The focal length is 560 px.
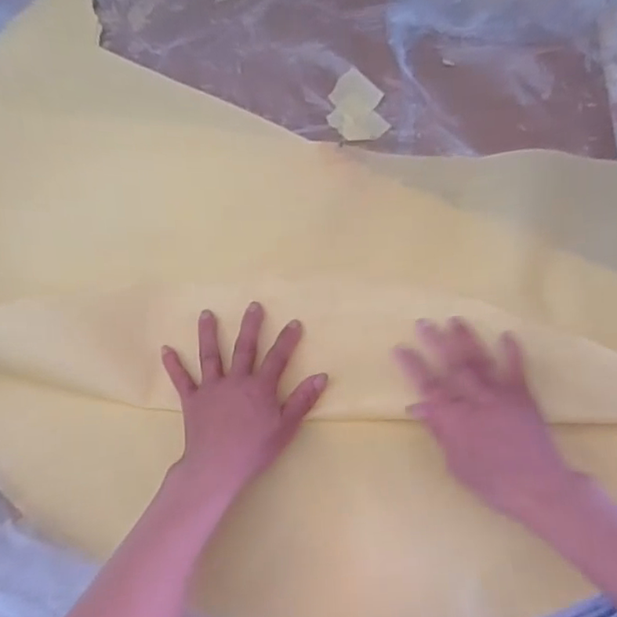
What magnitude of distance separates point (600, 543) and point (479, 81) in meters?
0.49

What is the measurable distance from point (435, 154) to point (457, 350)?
0.25 meters

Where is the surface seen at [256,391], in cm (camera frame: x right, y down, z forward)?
(-4.0, 7.0, 45.1)

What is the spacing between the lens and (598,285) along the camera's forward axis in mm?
482

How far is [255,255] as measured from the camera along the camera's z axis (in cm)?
54.5

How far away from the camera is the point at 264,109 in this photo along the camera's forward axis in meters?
0.61

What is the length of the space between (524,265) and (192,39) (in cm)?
45.5

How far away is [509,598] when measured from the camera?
1.318ft

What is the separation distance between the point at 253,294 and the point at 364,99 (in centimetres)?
25.0

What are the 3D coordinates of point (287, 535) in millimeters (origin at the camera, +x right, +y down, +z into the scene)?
(-15, 178, 417)

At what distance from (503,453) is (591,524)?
0.07 meters

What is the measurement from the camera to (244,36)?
26.20 inches

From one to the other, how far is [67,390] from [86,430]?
0.128 feet

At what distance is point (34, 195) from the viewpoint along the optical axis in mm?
563

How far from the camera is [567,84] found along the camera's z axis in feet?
1.98

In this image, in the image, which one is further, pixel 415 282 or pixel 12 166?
pixel 12 166

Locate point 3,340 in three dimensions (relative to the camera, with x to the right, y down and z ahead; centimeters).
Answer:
(-25.3, 3.1, 48.5)

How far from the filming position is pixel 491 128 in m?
0.58

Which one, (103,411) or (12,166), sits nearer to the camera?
(103,411)

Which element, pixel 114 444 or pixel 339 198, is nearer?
pixel 114 444

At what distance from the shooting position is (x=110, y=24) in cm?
69.3
